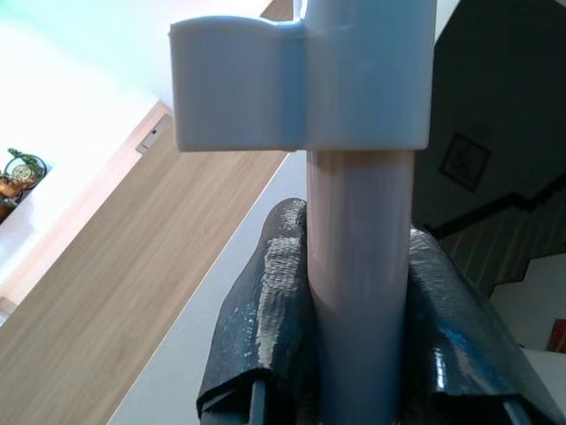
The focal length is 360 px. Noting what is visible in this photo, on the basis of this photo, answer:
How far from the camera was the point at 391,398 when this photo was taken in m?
0.063

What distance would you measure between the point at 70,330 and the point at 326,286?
1139 mm

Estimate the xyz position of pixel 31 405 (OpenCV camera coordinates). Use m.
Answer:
(-0.651, 0.511, 0.920)

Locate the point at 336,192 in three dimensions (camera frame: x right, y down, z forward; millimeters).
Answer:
(9, -2, 59)

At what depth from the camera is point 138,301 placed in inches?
39.68

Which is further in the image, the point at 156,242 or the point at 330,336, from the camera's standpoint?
the point at 156,242

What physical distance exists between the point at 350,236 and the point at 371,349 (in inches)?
0.79

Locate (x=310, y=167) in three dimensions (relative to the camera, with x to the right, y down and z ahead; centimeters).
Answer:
(0.5, -0.7, 6.3)

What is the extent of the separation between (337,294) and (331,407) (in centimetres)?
2.1

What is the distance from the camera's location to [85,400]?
36.75 inches

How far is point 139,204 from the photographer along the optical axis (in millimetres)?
930

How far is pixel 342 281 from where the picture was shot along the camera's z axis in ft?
0.200

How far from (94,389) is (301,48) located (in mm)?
1141

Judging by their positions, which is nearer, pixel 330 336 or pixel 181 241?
pixel 330 336

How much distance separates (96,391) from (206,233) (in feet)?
1.707

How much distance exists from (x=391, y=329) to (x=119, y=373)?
1.098m

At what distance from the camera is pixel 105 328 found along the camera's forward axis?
987 mm

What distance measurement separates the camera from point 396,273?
0.194ft

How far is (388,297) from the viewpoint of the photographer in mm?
60

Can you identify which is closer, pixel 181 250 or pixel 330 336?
pixel 330 336

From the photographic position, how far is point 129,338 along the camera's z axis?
3.235ft
